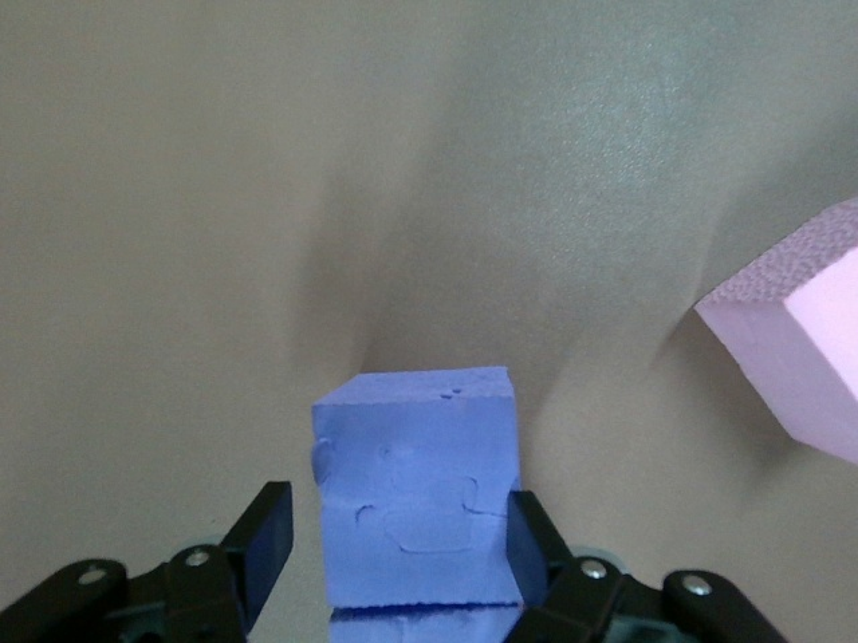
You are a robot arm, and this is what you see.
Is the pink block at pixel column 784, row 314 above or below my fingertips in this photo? In the photo, the pink block at pixel column 784, row 314 is above the fingertips.
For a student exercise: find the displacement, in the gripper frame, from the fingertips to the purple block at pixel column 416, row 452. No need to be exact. 1 centimeter to the right, then 3 centimeters up, then 1 centimeter back.
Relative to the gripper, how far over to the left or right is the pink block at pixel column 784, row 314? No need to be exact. 11 centimeters to the right.
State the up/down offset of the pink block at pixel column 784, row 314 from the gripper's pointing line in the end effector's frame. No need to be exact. 7 centimeters up.
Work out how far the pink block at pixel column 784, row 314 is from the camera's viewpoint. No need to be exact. 14 centimeters.
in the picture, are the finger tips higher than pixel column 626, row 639 Yes.
